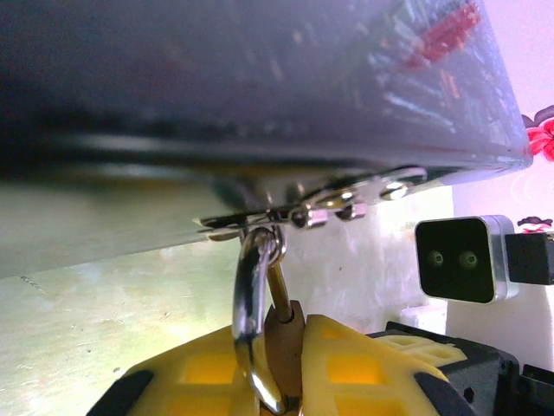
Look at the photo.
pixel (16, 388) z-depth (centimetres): 10.3
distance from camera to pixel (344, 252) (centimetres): 25.9
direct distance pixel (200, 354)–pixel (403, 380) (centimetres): 4.0
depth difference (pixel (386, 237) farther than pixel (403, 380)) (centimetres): 25.9
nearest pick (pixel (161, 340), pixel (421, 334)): pixel (161, 340)
